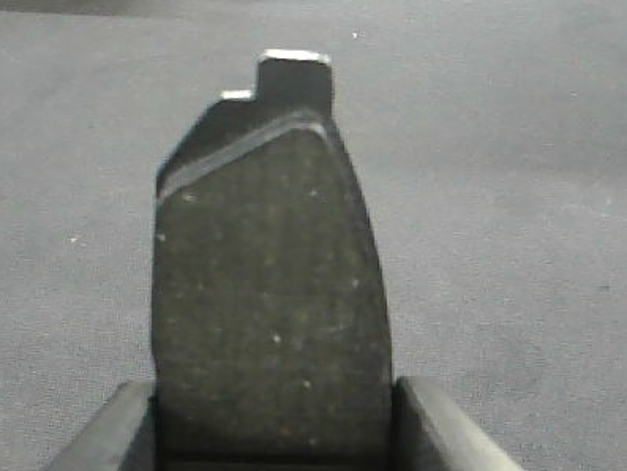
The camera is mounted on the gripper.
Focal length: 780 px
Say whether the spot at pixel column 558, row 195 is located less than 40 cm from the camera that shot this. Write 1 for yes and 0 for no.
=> 0
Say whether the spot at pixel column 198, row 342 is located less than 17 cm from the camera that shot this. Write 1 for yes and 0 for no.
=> 1
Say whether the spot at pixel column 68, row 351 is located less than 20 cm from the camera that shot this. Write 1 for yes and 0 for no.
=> 0
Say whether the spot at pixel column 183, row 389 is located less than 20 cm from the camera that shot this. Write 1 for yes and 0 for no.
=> 1
